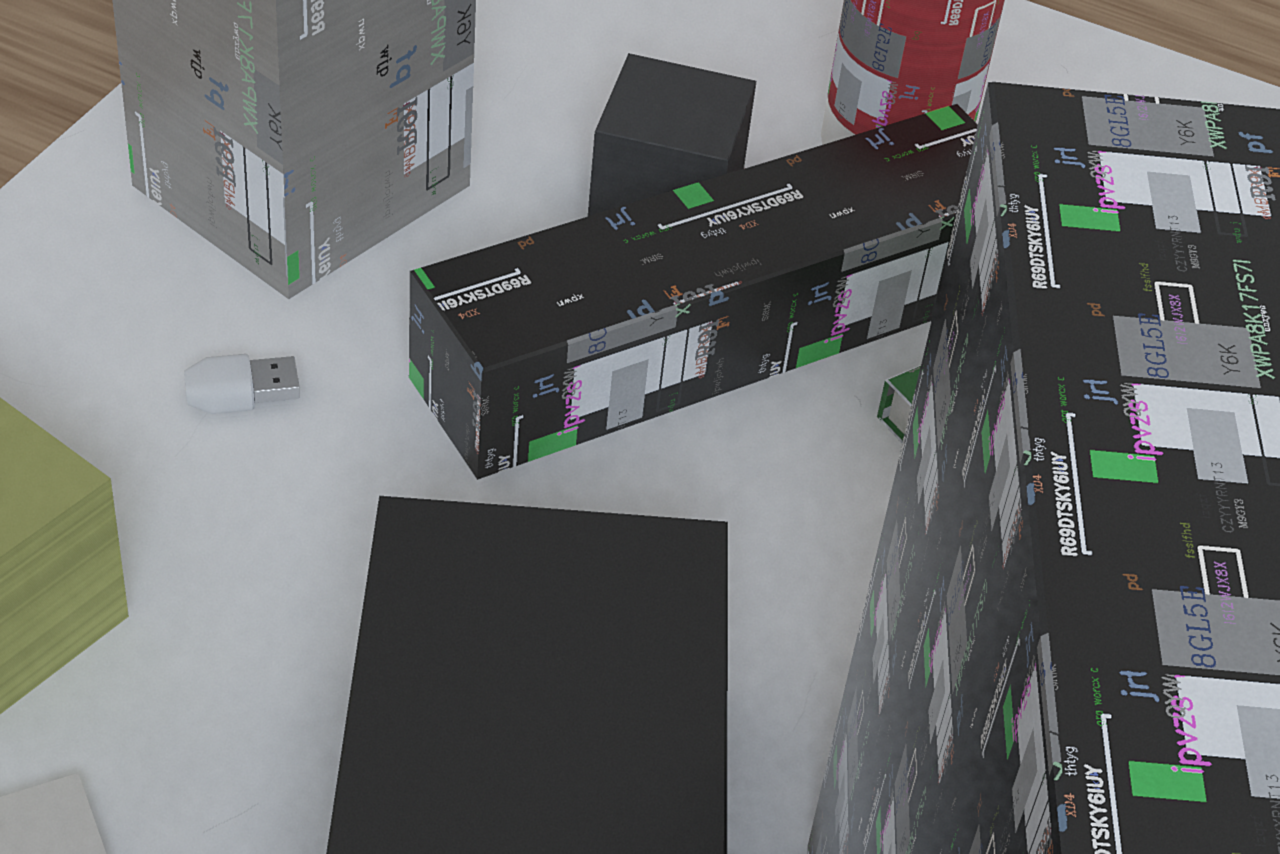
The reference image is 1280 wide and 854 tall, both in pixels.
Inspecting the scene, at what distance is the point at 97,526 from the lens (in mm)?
514

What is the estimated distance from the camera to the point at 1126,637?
0.920ft

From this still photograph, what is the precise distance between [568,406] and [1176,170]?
0.847 ft

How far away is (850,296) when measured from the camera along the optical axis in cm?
61.1

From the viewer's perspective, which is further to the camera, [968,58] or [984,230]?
[968,58]

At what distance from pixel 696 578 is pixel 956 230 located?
0.446 feet

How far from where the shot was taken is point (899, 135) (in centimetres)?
63.2

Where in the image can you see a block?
(667, 131)

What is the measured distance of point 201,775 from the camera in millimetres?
514

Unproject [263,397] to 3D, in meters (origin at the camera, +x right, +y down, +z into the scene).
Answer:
(-0.098, -0.008, 0.591)

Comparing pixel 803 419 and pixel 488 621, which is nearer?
pixel 488 621

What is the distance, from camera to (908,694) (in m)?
0.384

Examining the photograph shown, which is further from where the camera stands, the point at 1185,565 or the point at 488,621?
the point at 488,621

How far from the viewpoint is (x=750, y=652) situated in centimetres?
55.2

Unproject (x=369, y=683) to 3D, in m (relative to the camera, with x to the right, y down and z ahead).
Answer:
(-0.055, 0.052, 0.463)

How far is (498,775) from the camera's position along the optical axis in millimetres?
449

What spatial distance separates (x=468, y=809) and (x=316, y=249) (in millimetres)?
224

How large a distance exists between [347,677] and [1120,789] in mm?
300
